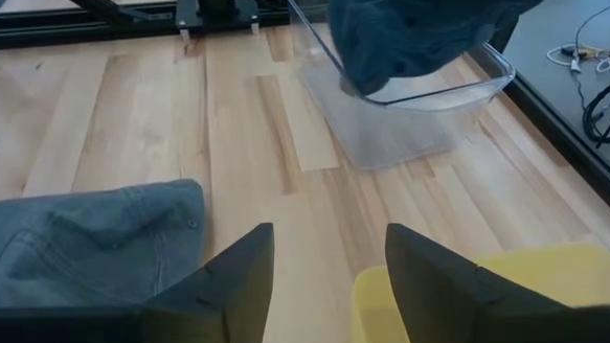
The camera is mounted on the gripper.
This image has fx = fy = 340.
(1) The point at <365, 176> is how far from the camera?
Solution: That's 13.8 inches.
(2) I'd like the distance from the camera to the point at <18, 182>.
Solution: 13.0 inches, roughly.
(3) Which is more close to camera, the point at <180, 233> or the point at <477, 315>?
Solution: Going with the point at <477, 315>.
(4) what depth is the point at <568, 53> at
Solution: Maybe 82.2 inches.
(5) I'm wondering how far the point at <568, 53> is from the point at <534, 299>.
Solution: The distance is about 105.3 inches.
